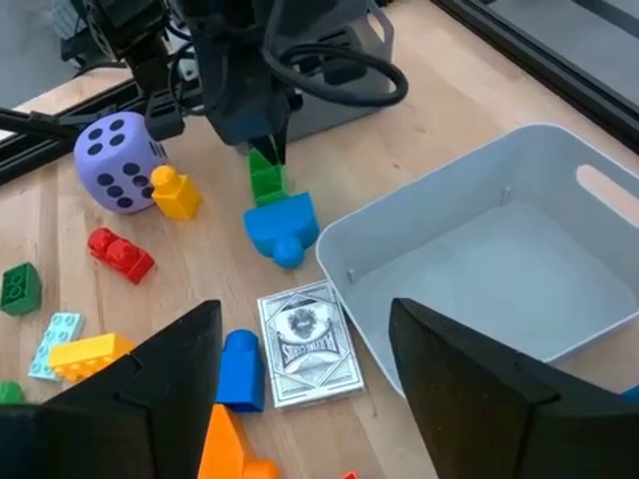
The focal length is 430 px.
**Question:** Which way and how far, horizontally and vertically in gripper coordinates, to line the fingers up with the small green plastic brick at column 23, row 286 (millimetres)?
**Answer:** left by 262 millimetres / down by 145 millimetres

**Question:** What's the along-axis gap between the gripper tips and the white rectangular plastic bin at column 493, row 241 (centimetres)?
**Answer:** approximately 22.7 centimetres

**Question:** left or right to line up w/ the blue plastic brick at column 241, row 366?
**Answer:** left

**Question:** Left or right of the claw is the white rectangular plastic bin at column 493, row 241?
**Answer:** right

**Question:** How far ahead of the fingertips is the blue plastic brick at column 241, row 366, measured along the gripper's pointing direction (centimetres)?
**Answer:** approximately 17.0 centimetres

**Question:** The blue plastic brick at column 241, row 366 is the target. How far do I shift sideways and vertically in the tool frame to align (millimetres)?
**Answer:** left by 27 millimetres / down by 142 millimetres

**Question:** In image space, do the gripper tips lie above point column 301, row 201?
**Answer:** no

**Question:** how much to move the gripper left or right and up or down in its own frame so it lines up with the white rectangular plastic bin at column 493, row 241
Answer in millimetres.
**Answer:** right by 174 millimetres / down by 65 millimetres

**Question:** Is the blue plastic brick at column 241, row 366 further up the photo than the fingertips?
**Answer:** no

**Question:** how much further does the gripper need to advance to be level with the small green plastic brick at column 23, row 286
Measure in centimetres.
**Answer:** approximately 30.6 centimetres

